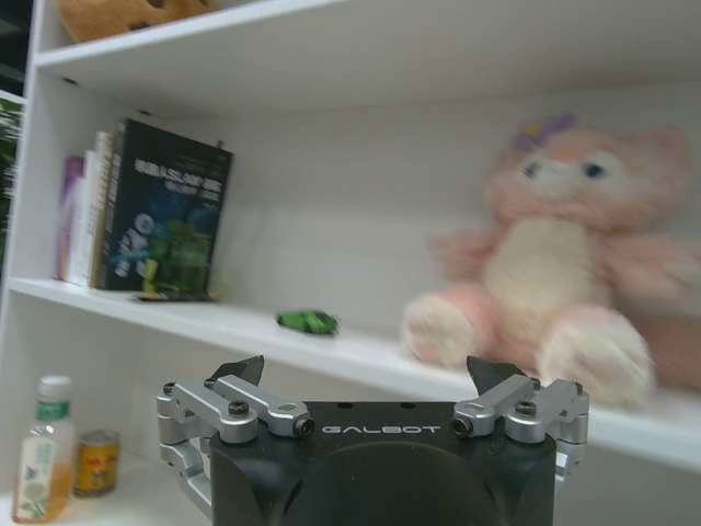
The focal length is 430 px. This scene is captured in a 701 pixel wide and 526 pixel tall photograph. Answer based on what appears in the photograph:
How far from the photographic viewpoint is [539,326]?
1.244 feet

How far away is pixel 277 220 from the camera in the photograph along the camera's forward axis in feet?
2.354

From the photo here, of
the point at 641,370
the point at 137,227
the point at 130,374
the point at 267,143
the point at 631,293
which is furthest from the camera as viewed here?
the point at 130,374

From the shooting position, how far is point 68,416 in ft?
2.148

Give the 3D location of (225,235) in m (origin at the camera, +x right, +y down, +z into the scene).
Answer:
(-0.217, -0.057, 0.772)

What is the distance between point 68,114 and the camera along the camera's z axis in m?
0.709

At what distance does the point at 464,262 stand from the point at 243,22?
349 millimetres

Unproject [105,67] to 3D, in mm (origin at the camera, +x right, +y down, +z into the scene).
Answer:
(-350, -292, 621)

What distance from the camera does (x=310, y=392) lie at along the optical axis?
666 millimetres

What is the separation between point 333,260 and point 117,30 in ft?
1.544

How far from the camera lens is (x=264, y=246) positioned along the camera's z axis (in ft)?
2.391

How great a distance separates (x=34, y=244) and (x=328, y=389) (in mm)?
524

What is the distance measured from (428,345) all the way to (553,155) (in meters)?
0.226

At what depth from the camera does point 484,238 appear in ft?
1.514

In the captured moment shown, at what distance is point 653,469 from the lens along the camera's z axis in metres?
0.458

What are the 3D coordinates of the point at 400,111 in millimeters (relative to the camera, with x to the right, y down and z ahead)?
(79, -226, 621)

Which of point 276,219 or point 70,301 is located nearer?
point 70,301

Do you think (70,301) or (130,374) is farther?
(130,374)

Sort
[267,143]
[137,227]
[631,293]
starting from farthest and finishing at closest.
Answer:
[267,143]
[137,227]
[631,293]

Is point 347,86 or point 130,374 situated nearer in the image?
point 347,86

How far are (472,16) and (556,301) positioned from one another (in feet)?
0.895

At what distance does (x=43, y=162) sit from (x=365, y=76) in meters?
0.535

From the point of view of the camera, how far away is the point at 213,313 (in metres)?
0.545
